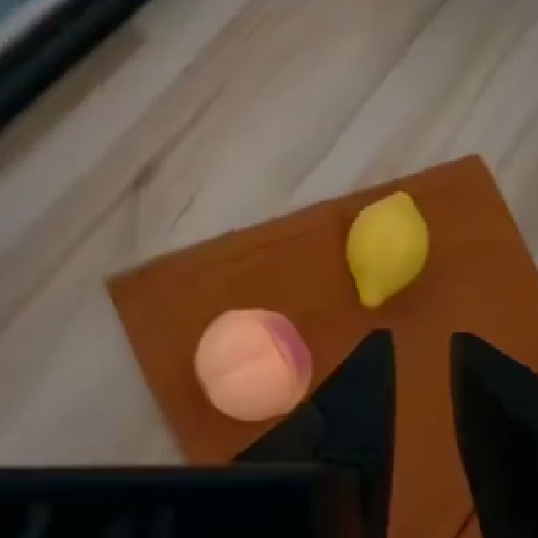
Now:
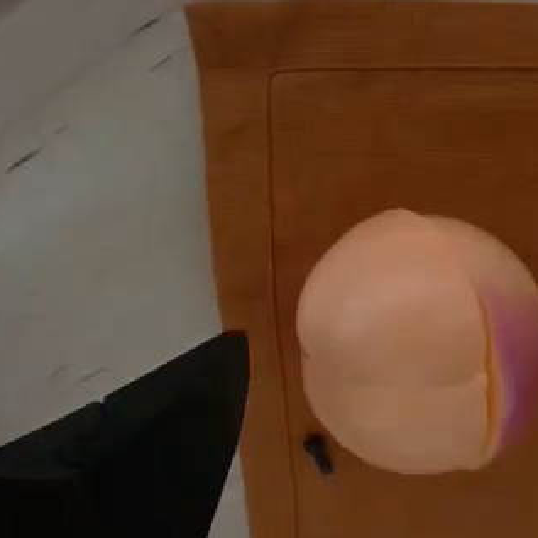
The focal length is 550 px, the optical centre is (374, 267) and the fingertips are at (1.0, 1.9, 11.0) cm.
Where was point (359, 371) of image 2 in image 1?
[225, 366]
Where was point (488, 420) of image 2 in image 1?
[285, 364]
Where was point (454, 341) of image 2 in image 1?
[257, 345]
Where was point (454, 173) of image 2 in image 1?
[237, 300]
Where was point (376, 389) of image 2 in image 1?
[232, 373]
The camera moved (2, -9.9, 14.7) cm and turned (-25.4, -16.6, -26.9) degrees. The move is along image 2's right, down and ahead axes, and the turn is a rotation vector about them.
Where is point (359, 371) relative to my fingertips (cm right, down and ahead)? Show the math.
Same point in image 1: (225, 366)
Lens distortion: small
Without the rotation = (225, 366) rotated by (25.4, 16.6, 26.9) degrees = (412, 84)
Shift in y = 84 − 371 = -287 px
Pixels from centre = 84 − 267 = -183 px
Depth = (focal length × move down − pixels from centre × move ahead) / shift = (550 × (-9.9) − (-183) × 14.7) / (-287) = (-5445 − (-2690.1)) / (-287) = -2754.9 / (-287) = 9.6 cm
Right of the camera = (x − centre x) × depth / focal length = (359 − 374) × 9.6 / 550 = -0.3 cm
Down from the camera = (y − centre y) × depth / focal length = (371 − 267) × 9.6 / 550 = 1.8 cm
Offset = (right, down, depth) − fingertips = (-0.3, 1.8, 9.6) − (1.0, 1.9, 11.0) = (-1.3, -0.1, -1.4) cm
Is that point where the fingertips would close? yes
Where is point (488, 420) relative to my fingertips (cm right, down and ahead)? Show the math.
Same point in image 1: (285, 364)
Lens distortion: small
Without the rotation = (285, 364) rotated by (25.4, 16.6, 26.9) degrees = (466, 109)
Shift in y = 109 − 420 = -311 px
Pixels from centre = 109 − 267 = -158 px
Depth = (focal length × move down − pixels from centre × move ahead) / shift = (550 × (-9.9) − (-158) × 14.7) / (-311) = (-5445 − (-2322.6)) / (-311) = -3122.4 / (-311) = 10.0 cm
Right of the camera = (x − centre x) × depth / focal length = (488 − 374) × 10.0 / 550 = 2.1 cm
Down from the camera = (y − centre y) × depth / focal length = (420 − 267) × 10.0 / 550 = 2.8 cm
Offset = (right, down, depth) − fingertips = (2.1, 2.8, 10.0) − (1.0, 1.9, 11.0) = (1.1, 0.9, -1.0) cm
Is that point where the fingertips would close? yes
